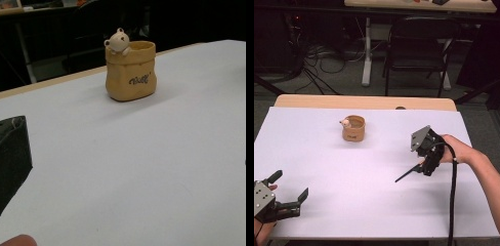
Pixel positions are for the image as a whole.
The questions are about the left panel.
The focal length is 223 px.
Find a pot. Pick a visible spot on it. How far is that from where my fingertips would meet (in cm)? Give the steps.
Where the fingertips would meet: pixel (142, 126), depth ≈ 11.2 cm
Pot: pixel (129, 72), depth ≈ 32.8 cm
Forward = object depth - fingertip depth = 32.8 - 11.2 = 21.6 cm
Right of the fingertips ≈ 0.0 cm
Down from the fingertips ≈ -7.7 cm
Total distance = √(forward² + right² + down²) = √(21.6² + 0.0² + (-7.7)²) = 22.9 cm
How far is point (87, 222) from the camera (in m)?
0.174
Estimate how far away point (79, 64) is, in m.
1.353
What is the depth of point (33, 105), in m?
0.372
